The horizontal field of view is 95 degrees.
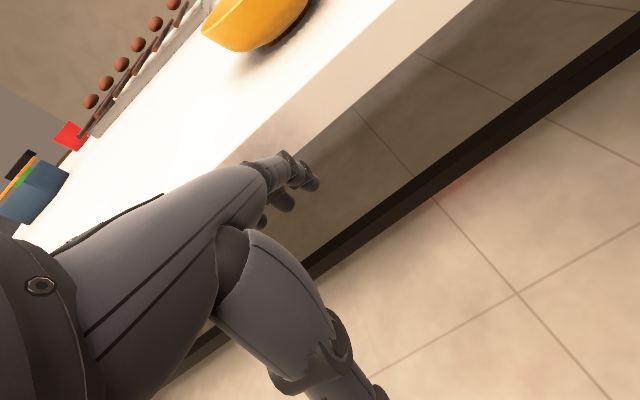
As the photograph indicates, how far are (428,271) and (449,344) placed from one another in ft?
0.650

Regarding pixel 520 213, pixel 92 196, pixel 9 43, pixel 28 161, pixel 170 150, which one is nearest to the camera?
pixel 170 150

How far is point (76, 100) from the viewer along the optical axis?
16.043 feet

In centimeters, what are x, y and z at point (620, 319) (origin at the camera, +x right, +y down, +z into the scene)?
(59.8, 23.8, 58.3)

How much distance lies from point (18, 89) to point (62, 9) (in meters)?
1.512

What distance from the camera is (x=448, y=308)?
0.781 m

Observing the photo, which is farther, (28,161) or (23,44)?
(23,44)

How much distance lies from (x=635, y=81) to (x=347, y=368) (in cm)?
114.5

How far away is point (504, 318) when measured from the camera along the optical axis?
2.286 ft

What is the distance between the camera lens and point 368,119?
4.625 ft

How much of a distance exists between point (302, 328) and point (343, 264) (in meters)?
0.998

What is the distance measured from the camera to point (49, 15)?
415.6 centimetres

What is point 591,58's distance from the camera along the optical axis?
637mm

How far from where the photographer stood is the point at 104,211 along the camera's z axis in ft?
1.234

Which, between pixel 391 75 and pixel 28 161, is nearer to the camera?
pixel 28 161

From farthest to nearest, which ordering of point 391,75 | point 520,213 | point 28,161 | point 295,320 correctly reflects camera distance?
point 391,75, point 28,161, point 520,213, point 295,320

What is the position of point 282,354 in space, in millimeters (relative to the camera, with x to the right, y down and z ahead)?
(-11, 47, 88)

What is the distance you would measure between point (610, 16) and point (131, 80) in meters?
1.663

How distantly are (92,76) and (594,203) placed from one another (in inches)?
246.38

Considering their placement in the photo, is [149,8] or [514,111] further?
[149,8]

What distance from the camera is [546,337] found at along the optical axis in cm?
63.5

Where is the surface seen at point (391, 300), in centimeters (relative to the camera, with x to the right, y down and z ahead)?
(21.6, 30.4, 88.7)

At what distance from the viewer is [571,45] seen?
95.4cm
